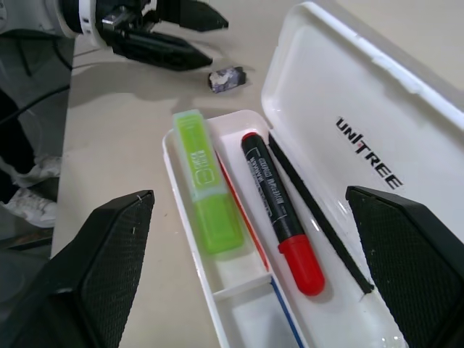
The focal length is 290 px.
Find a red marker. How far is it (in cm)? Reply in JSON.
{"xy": [295, 248], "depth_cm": 17.2}
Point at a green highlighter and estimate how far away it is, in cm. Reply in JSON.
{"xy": [216, 212], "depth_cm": 18.9}
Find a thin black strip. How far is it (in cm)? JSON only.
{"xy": [366, 286], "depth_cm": 16.5}
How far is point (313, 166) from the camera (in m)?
0.216
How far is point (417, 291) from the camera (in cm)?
6.7
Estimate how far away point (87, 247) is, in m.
0.061
